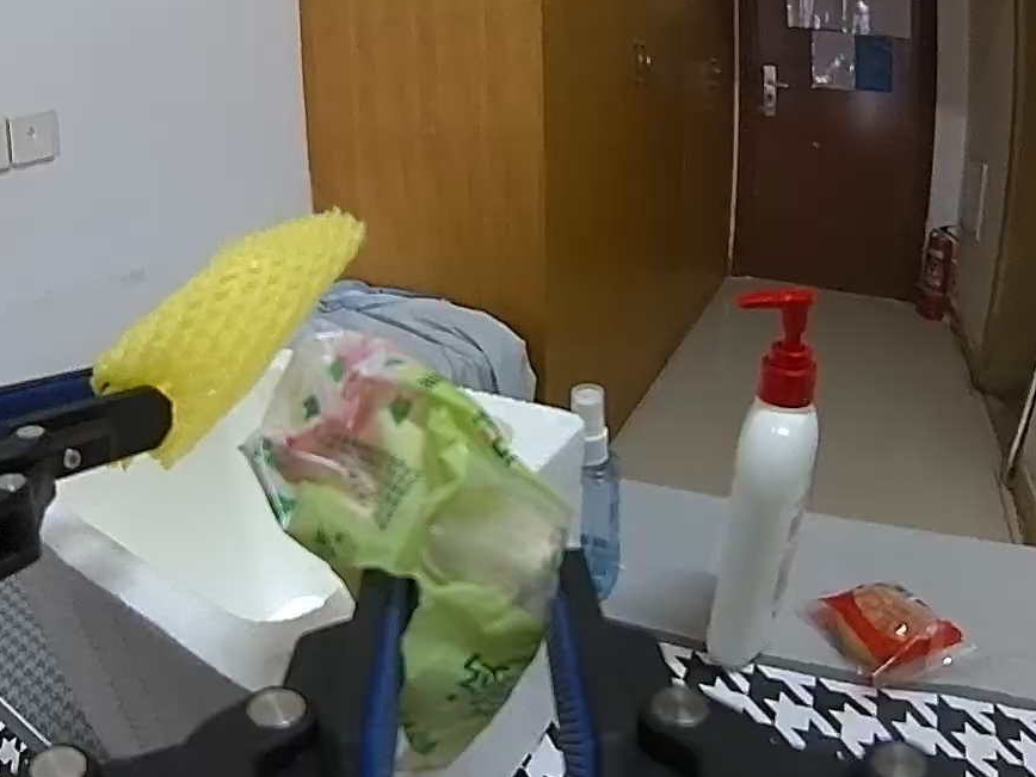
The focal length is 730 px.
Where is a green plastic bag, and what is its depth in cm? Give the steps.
Location: (377, 464)
Endpoints: (335, 570), (530, 470)
Size in pixels = sqrt((530 - 335)^2 + (570 - 470)^2) = 219 px
Real size: about 3.5 cm
Distance = focal length * real size / size in pixels = 730 * 3.5 / 219 = 11.7 cm
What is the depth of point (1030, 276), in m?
2.056
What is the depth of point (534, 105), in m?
1.341
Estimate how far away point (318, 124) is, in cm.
158.5
